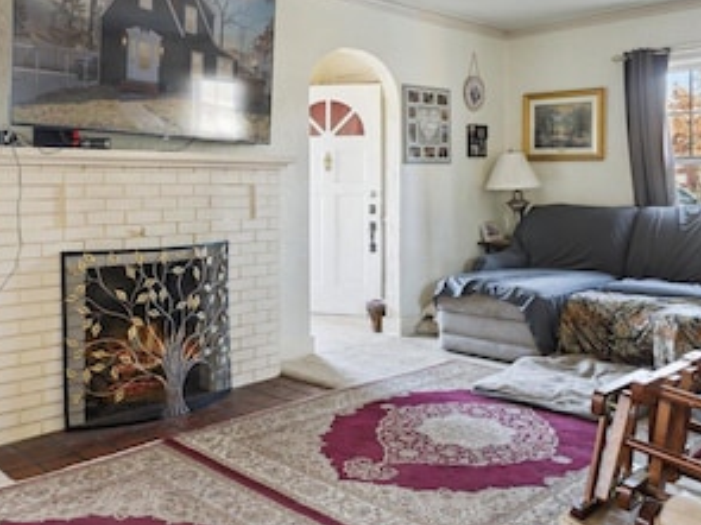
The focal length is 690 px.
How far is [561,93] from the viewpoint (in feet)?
19.2

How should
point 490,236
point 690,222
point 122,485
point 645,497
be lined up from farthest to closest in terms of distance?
point 490,236 > point 690,222 > point 122,485 > point 645,497

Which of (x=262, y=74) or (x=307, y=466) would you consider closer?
(x=307, y=466)

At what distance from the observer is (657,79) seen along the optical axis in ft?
17.3

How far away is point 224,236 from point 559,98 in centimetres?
337

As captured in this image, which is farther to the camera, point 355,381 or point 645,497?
point 355,381

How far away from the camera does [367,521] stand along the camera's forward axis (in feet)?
8.18

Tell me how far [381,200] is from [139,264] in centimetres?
260

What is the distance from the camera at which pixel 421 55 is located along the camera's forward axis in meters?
5.40

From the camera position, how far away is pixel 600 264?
536cm

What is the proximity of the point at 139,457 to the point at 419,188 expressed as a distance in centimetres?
322

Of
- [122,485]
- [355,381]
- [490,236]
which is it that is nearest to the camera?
[122,485]

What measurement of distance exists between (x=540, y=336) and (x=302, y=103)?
212 centimetres

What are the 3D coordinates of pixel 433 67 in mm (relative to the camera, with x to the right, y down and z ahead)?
(638, -1561, 5508)

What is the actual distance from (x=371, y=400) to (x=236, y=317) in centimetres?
90

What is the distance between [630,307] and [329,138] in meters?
2.63

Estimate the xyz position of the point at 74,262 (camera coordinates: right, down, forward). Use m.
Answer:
(-1.30, 0.00, 3.14)

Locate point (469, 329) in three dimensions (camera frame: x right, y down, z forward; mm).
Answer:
(772, 428, 4902)

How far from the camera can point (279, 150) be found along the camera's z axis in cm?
444

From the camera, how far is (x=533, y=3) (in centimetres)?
523

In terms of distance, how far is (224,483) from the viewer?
273 cm

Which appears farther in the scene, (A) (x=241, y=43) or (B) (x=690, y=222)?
(B) (x=690, y=222)

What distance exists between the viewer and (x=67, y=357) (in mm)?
3157
